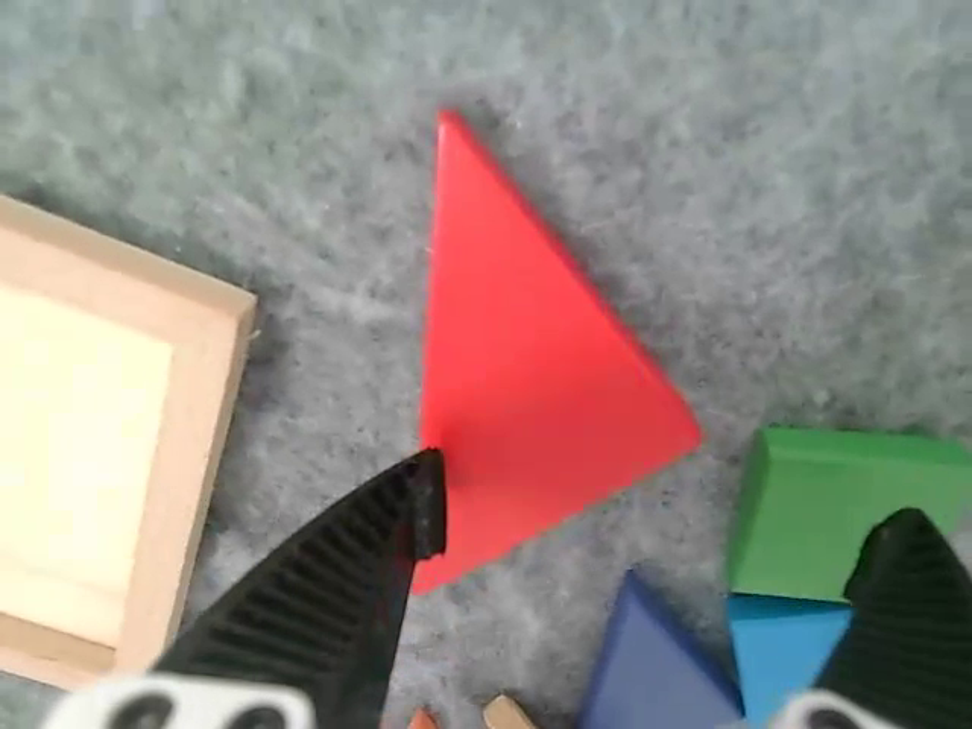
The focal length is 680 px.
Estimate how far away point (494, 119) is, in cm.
10.3
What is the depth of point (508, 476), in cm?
12.9
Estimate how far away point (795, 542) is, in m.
0.129
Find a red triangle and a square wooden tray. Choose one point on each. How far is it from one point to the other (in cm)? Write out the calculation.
Red triangle: at (549, 409), depth ≈ 12.0 cm
Square wooden tray: at (123, 342), depth ≈ 12.3 cm
Difference across the image ≈ 7.7 cm
Depth difference = 12.3 - 12.0 = 0.3 cm
Total distance = sqrt(difference across the image^2 + depth difference^2) = sqrt(7.7^2 + 0.3^2) = 7.7 cm
